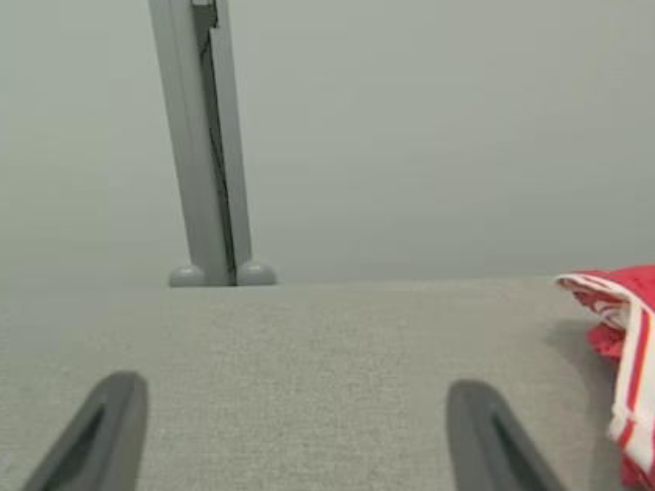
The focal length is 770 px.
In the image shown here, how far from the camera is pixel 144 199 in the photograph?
766 millimetres

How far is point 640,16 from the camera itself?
0.681m

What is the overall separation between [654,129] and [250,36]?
36.9 centimetres

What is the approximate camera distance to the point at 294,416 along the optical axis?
0.344 m

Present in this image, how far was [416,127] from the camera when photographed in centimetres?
72.9

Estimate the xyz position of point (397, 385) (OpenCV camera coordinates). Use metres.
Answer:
(0.034, 0.067, 0.367)

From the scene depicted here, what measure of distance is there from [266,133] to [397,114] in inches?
4.84

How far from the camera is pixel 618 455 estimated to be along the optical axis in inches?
12.37

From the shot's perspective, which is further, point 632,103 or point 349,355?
point 632,103

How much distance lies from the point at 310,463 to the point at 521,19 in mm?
498

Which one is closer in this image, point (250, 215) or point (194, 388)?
point (194, 388)

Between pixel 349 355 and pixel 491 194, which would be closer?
pixel 349 355

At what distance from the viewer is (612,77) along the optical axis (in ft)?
2.300

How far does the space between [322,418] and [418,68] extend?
0.441 meters

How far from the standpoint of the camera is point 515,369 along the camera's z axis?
14.90 inches

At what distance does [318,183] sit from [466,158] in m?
0.141

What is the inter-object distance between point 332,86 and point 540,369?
410mm

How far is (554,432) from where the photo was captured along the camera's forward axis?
32.7 cm

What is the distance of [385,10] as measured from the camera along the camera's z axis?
2.268 feet

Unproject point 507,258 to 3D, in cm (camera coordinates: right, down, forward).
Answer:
(17.8, 1.4, 77.4)

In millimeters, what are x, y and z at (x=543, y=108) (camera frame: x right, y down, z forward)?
(192, -120, 715)
